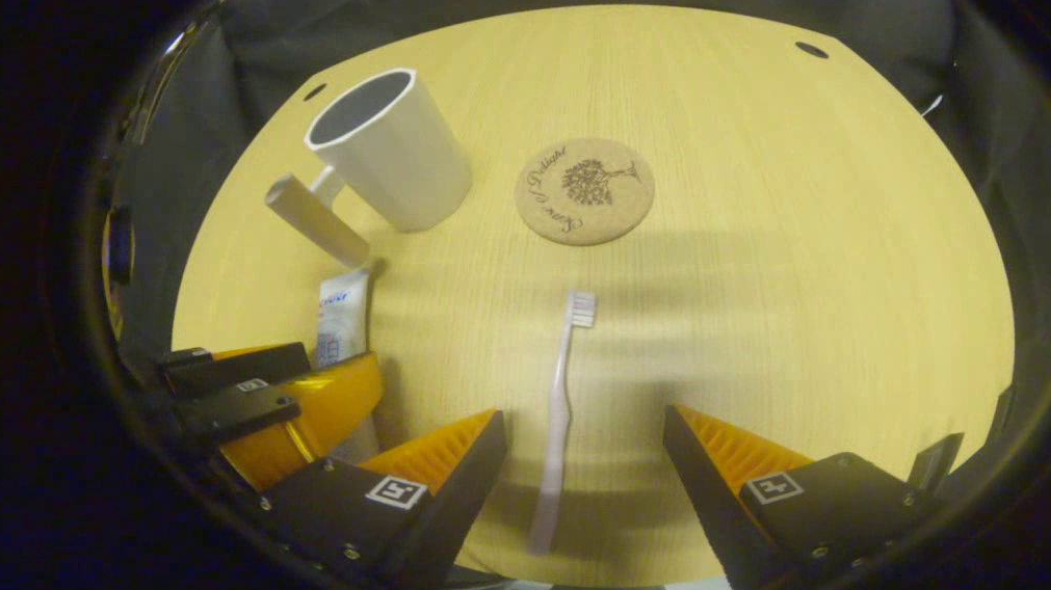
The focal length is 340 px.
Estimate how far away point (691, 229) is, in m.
0.19
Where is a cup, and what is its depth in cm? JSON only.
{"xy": [379, 134], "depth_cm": 12.5}
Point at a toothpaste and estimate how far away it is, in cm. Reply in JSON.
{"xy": [342, 295], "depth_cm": 18.5}
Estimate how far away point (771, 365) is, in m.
0.15
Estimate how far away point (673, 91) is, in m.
0.25
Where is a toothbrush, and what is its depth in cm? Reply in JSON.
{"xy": [578, 316], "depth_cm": 17.4}
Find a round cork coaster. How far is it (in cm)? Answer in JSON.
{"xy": [587, 179], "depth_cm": 20.6}
